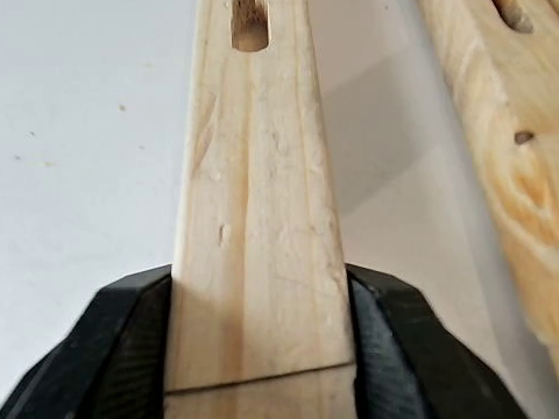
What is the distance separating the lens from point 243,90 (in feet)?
0.364

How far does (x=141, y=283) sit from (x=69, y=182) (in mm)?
85

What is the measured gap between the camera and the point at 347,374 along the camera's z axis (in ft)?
0.220

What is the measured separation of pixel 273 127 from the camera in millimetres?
103

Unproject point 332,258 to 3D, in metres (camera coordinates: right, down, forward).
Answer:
(0.012, 0.012, 0.081)

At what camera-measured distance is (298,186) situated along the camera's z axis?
0.092m

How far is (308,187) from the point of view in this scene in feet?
0.302

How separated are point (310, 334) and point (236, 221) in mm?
32

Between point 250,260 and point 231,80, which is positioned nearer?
point 250,260

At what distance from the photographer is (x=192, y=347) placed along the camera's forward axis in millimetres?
71

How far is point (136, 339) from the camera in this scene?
0.060 metres

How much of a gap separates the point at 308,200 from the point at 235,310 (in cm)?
3.3

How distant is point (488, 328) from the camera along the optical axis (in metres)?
0.114

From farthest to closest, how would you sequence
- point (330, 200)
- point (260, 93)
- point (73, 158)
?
point (73, 158) → point (260, 93) → point (330, 200)

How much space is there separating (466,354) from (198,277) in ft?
0.177

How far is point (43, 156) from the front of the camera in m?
0.140

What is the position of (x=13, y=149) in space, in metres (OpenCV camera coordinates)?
(-0.110, -0.025, 0.142)

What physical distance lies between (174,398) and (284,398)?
2.2 centimetres

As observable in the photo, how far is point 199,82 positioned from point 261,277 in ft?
0.224

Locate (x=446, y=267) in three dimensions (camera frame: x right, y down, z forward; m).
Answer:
(0.058, 0.020, 0.125)

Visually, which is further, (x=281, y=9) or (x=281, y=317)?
(x=281, y=9)

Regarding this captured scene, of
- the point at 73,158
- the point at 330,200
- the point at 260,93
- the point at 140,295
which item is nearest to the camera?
the point at 140,295
